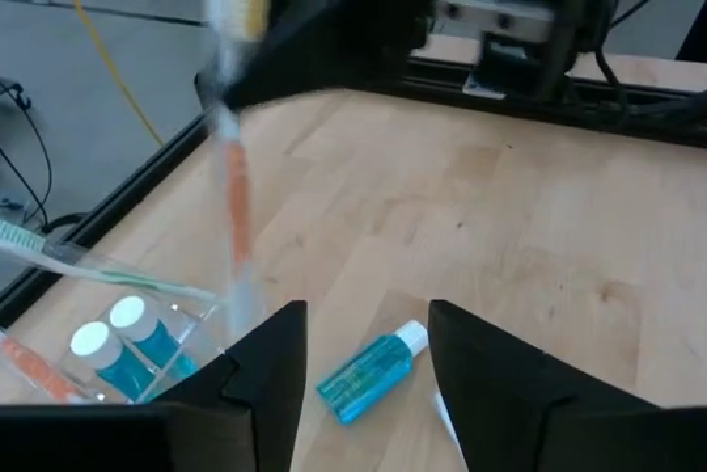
### Reading the image from its top edge downward, does the blue-green bottle near (380, 366) come before the toothbrush near (4, 236)?
no

### From the camera's view, which of right or left makes the statement 'the blue-green bottle near (380, 366) lies to the ___ of the toothbrush near (4, 236)' untrue?
left

### If the camera image were flipped horizontally, on which side of the toothbrush near (4, 236) would the blue-green bottle near (380, 366) appear, left or right?
left

